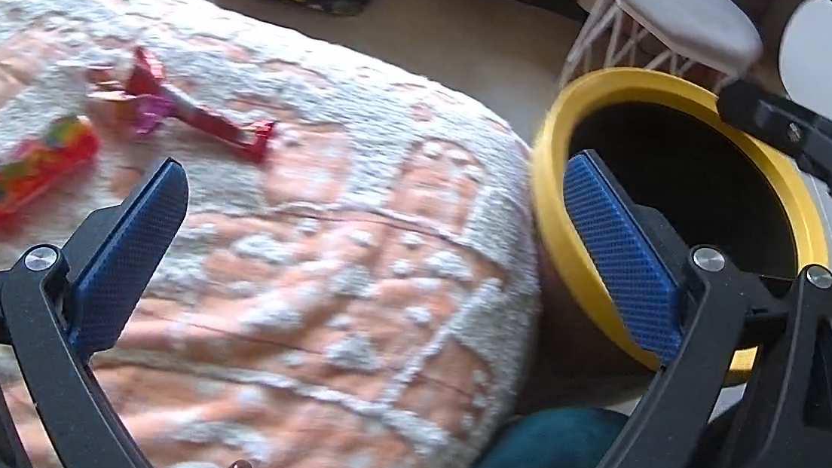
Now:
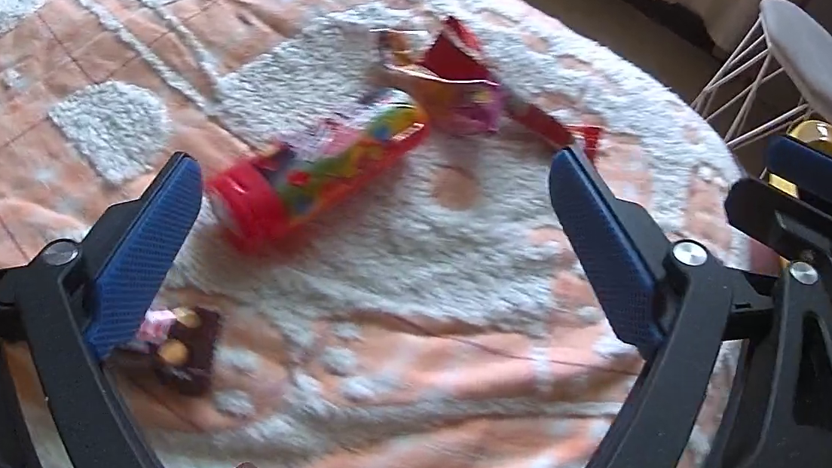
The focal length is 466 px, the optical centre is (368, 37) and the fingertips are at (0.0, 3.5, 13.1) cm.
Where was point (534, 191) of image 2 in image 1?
[201, 182]
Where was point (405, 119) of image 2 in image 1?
[73, 131]
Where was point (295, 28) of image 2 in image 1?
[32, 77]
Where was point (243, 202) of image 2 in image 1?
out of view
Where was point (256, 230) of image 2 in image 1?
out of view
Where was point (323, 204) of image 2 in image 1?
[15, 196]
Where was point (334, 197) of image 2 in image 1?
[24, 191]
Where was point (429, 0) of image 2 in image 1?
[142, 36]
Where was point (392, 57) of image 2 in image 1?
[95, 88]
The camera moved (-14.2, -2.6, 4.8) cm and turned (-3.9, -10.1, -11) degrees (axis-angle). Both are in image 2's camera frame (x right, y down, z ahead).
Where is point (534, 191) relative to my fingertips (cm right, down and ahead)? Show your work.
Match in image 1: (201, 182)
Lens distortion: too large to triangulate
Depth by eye: about 20.7 cm
Right of the camera: about 8.1 cm
Down from the camera: about 7.5 cm
Offset = (right, down, depth) - fingertips = (8.1, 7.5, 20.7) - (0.0, 3.5, 13.1) = (8.1, 4.0, 7.6) cm
If I closed now, would that point be between the fingertips? no
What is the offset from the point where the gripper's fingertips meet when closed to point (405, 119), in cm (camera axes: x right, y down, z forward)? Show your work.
Match in image 1: (73, 131)
Lens distortion: too large to triangulate
Depth by eye: about 19.1 cm
Right of the camera = (x - centre x) * depth / focal length = (405 - 368) * 19.1 / 466 = 1.5 cm
Down from the camera = (y - centre y) * depth / focal length = (119 - 37) * 19.1 / 466 = 3.4 cm
Offset = (right, down, depth) - fingertips = (1.5, 3.4, 19.1) - (0.0, 3.5, 13.1) = (1.5, -0.1, 6.0) cm
If I closed now, would that point be between the fingertips? no
